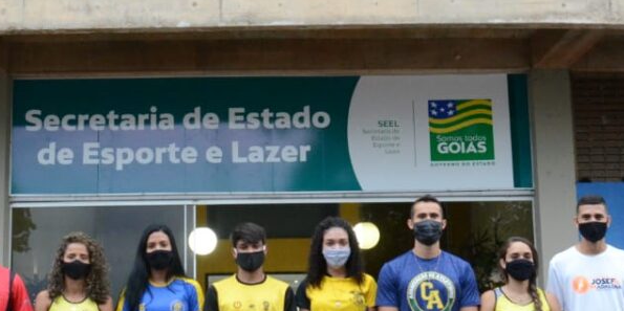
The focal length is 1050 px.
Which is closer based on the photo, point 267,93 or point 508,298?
point 508,298

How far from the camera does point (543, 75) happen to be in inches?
435

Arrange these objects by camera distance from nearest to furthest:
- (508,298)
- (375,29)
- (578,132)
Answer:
(508,298), (375,29), (578,132)

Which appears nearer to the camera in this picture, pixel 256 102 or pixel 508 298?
pixel 508 298

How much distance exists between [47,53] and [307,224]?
326cm

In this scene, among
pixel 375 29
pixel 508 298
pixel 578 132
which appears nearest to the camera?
pixel 508 298

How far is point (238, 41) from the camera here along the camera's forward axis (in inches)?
432

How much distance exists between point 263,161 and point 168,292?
4745mm

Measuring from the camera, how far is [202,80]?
1093cm

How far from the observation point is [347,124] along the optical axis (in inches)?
429

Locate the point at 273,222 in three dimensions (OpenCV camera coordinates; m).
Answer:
(-0.40, 0.69, 10.75)

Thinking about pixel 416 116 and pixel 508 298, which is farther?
pixel 416 116

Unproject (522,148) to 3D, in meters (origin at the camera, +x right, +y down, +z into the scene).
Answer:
(2.20, -0.08, 11.01)

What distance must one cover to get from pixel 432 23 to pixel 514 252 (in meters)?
3.84

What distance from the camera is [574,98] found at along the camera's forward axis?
1160 centimetres

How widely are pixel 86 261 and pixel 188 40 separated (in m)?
5.07

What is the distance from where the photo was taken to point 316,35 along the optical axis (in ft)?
34.6

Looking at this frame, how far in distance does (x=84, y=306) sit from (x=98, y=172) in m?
4.66

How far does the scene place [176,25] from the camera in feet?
30.5

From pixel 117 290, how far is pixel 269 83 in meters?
2.65

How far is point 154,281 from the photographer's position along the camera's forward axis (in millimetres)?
6218

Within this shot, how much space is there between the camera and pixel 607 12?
371 inches

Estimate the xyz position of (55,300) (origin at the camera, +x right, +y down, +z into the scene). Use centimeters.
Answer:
(-153, 86, 621)
